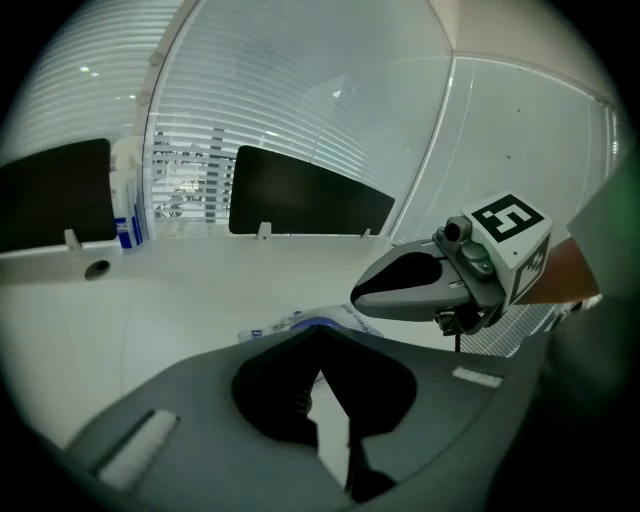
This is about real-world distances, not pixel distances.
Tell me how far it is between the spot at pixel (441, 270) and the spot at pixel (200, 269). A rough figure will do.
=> approx 39 cm
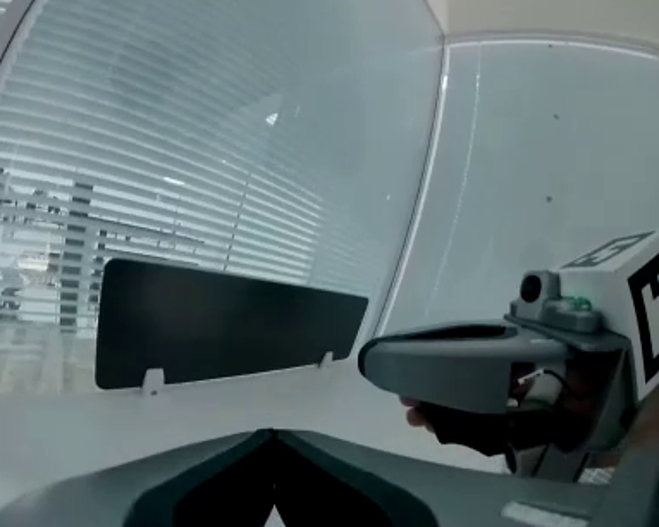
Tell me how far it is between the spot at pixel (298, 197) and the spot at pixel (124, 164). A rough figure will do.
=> approx 37 cm
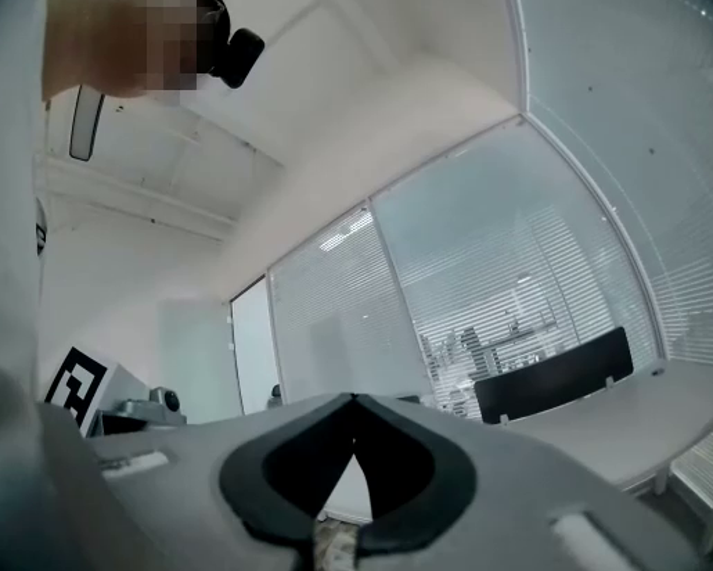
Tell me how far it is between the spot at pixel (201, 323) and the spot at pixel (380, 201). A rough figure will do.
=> approx 225 cm
